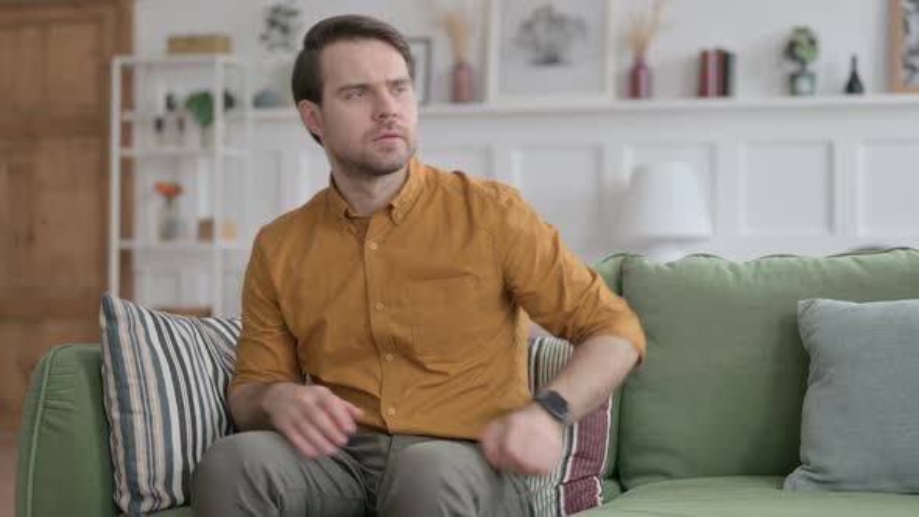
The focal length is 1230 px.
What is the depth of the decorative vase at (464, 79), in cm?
581.6
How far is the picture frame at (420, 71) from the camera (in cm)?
591.0
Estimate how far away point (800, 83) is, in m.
5.441
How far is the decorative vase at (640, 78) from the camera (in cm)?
559.8
